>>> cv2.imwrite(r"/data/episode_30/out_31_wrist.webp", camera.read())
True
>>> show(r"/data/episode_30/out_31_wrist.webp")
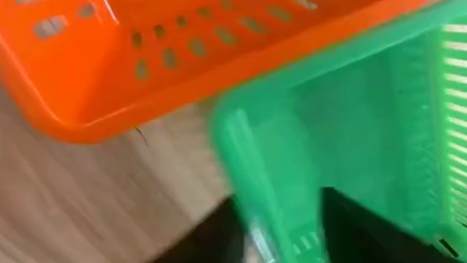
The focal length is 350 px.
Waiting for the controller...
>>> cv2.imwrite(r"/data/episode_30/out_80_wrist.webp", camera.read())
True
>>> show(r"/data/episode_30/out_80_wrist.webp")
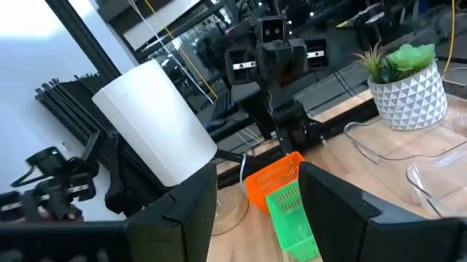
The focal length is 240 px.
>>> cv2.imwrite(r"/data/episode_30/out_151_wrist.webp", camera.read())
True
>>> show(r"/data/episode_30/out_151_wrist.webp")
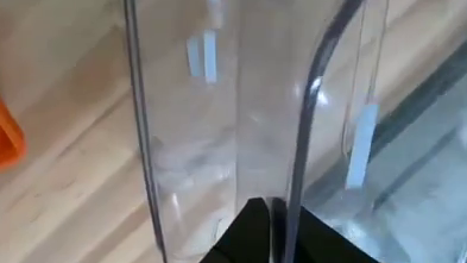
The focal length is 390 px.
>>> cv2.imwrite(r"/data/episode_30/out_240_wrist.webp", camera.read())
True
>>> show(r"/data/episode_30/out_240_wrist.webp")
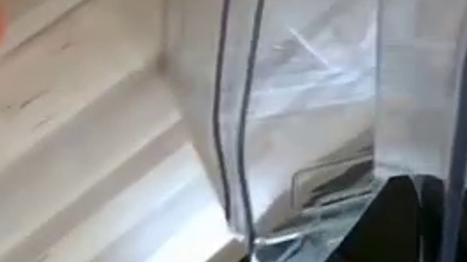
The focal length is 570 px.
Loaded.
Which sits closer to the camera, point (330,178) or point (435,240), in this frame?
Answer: I'd say point (435,240).
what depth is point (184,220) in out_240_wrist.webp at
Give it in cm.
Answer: It's 39.7 centimeters away.
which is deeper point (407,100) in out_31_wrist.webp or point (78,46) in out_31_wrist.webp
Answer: My answer is point (407,100) in out_31_wrist.webp.
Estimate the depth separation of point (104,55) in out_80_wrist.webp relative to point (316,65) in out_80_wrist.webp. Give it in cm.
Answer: 16.3 centimeters.
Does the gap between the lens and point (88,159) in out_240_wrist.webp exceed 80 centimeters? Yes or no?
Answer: no
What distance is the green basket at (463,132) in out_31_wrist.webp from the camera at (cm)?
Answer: It's 14.0 centimeters away.
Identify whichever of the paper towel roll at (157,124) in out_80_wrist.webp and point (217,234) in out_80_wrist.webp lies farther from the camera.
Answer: Point (217,234) in out_80_wrist.webp, it's more distant.
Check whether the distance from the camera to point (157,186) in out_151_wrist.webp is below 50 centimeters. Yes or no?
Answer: yes
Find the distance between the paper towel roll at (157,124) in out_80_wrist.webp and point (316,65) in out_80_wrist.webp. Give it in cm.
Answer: The distance is about 33.0 centimeters.
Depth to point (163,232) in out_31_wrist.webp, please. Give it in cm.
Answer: Estimated at 15.0 centimeters.
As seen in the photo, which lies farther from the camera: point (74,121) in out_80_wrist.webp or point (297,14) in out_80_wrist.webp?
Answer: Point (297,14) in out_80_wrist.webp is further away.
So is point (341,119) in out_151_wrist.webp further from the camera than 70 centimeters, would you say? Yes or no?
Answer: no
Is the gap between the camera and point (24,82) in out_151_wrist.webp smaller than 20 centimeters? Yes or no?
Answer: no
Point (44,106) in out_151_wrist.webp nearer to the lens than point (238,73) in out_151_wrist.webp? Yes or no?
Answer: yes
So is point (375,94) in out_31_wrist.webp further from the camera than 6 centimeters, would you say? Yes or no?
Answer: yes
